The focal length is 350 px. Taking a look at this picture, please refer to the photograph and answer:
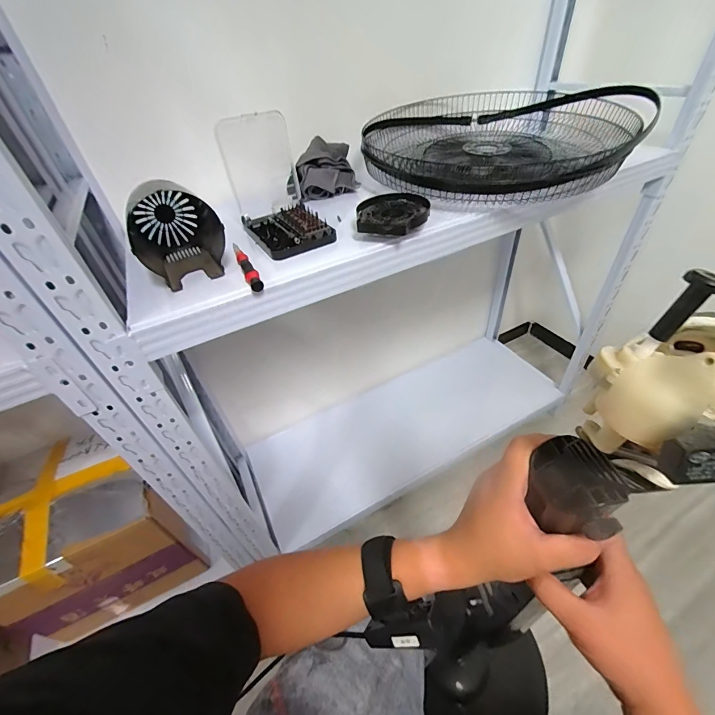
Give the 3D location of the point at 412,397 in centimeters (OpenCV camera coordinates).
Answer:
(21.1, 15.3, 133.3)

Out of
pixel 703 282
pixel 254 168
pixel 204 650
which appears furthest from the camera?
pixel 254 168

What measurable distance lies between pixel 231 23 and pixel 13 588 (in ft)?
3.919

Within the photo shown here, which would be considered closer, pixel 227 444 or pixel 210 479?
pixel 210 479

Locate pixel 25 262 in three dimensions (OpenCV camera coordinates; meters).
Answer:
(-0.331, -0.095, 0.348)

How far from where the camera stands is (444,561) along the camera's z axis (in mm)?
300

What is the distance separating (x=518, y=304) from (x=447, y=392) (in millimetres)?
512

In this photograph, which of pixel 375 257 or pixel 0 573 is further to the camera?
pixel 0 573

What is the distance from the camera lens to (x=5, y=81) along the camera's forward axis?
57.1cm

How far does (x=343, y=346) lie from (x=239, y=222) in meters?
0.750

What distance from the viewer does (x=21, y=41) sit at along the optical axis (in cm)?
57.8

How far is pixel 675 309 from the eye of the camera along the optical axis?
7.21 inches

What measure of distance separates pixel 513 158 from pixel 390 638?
0.792 metres

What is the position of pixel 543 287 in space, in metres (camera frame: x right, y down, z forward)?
(0.748, -0.280, 1.405)

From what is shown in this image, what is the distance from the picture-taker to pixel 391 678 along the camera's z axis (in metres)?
0.467

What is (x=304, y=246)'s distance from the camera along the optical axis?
53.4cm

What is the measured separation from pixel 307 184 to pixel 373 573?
0.665 m

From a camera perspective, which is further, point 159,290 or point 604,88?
point 604,88

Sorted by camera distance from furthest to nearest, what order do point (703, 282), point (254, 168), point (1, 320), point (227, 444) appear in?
1. point (227, 444)
2. point (254, 168)
3. point (1, 320)
4. point (703, 282)

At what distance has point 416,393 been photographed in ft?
4.400

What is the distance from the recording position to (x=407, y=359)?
1486 mm

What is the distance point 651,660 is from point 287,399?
1.117 m

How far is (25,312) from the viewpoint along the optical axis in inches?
14.79
